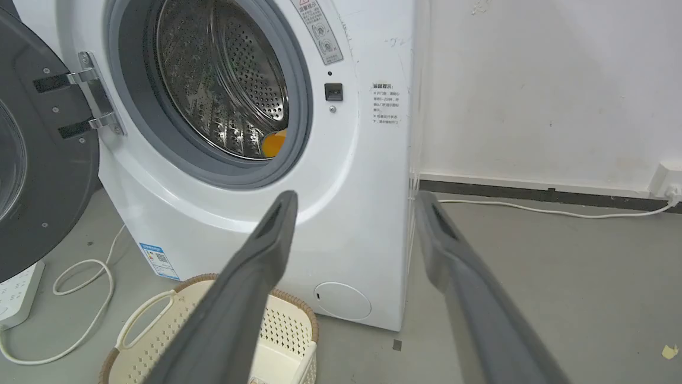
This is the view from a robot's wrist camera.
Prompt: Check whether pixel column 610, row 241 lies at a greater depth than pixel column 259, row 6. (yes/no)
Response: Yes

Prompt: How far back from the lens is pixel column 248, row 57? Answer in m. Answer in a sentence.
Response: In camera coordinates, pixel column 248, row 57 has a depth of 0.657 m.

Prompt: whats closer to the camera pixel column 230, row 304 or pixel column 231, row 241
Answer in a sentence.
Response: Between pixel column 230, row 304 and pixel column 231, row 241, the lens is nearest to pixel column 230, row 304.

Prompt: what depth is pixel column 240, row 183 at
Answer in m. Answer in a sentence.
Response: From where the picture was taken, pixel column 240, row 183 is about 0.492 m away.

